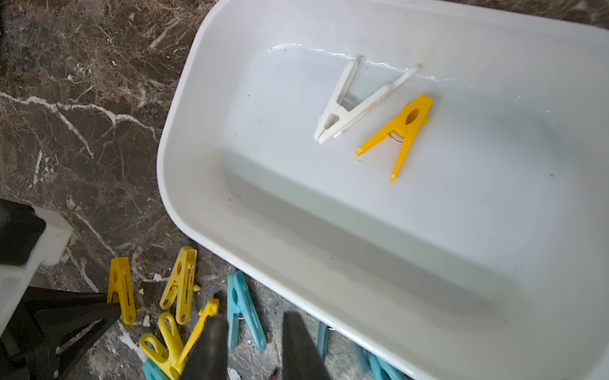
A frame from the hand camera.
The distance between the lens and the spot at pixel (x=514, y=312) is 0.209 m.
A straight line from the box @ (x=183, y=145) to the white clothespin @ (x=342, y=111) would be 0.115 m long.
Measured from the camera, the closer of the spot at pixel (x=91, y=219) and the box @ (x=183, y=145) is the box @ (x=183, y=145).
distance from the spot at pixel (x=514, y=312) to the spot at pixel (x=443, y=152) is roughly 0.092 m
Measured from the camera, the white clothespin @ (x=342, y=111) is 0.221 m away.
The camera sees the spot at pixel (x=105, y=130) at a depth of 0.300 m.
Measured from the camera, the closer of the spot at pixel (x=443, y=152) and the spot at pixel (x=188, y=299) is the spot at pixel (x=443, y=152).
